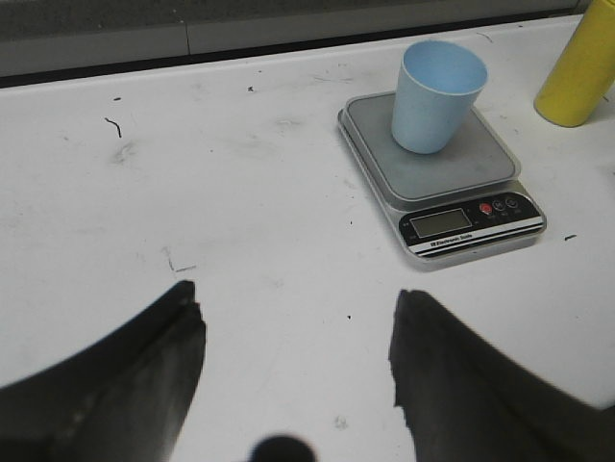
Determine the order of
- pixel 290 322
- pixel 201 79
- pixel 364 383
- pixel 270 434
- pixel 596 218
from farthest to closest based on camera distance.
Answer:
pixel 201 79 > pixel 596 218 > pixel 290 322 > pixel 364 383 > pixel 270 434

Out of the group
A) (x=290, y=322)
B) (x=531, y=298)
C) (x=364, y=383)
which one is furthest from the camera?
(x=531, y=298)

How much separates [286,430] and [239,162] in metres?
0.26

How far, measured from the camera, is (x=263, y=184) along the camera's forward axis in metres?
0.47

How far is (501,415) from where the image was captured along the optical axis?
0.239ft

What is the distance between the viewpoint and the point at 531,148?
53.5 centimetres

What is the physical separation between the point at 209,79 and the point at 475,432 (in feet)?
1.76

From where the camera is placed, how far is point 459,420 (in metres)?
0.09

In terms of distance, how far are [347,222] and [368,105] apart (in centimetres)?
13.4

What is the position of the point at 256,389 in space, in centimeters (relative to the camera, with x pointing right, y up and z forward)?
(-3.8, -13.1, 34.7)

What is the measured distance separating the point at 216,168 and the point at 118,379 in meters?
0.41

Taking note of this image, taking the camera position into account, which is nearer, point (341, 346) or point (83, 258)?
point (341, 346)

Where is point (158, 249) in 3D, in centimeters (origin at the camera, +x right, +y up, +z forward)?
(-13.1, -3.5, 41.1)

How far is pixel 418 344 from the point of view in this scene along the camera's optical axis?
103mm

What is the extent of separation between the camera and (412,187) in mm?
433

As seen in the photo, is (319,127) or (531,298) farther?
(319,127)

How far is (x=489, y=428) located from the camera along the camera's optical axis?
0.249ft

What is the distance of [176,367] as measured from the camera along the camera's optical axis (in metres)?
0.10

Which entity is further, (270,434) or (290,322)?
(290,322)

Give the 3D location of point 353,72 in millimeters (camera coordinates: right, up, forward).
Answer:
(56, 172, 593)

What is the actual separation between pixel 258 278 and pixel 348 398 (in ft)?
0.39

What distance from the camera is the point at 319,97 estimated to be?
55.7 centimetres

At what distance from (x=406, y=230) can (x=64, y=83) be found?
0.41m
